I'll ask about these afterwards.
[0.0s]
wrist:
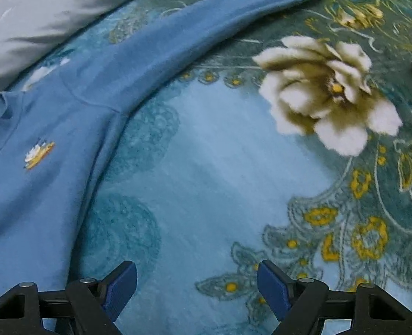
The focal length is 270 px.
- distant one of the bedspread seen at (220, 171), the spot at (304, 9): the spot at (304, 9)
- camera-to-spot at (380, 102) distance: 9.9 in
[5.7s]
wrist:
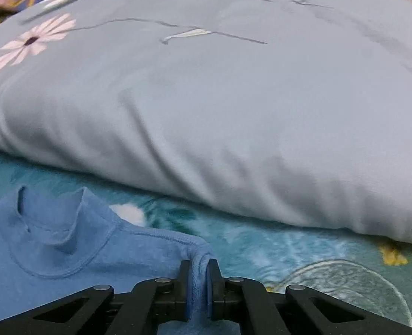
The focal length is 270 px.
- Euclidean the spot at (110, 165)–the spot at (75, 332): 7.1 in
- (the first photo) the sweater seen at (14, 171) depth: 10.9 in
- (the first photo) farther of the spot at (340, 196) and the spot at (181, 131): the spot at (181, 131)
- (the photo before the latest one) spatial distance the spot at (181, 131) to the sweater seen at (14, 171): 8.2 in
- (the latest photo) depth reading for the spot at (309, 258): 7.7 in
